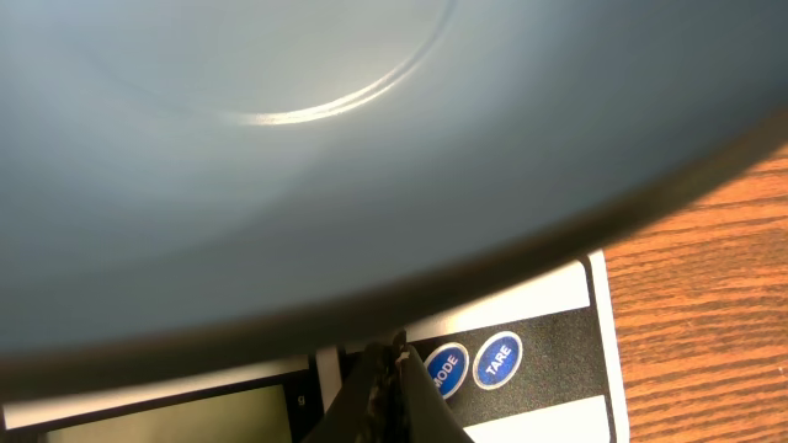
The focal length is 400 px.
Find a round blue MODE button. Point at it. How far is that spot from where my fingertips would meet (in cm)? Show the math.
Where the fingertips would meet: at (392, 363), depth ≈ 9.5 cm
Round blue MODE button: at (446, 367), depth ≈ 9.9 cm
Ahead = object depth - fingertip depth = 9.9 - 9.5 = 0.4 cm
Right of the fingertips ≈ 1.3 cm
Down from the fingertips ≈ 0.2 cm
Straight-line distance = sqrt(ahead^2 + right^2 + down^2) = sqrt(0.4^2 + 1.3^2 + 0.2^2) = 1.4 cm
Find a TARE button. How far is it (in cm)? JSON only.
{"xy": [498, 358], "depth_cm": 10.1}
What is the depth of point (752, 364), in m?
0.13
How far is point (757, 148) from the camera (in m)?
0.14
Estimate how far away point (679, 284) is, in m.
0.13
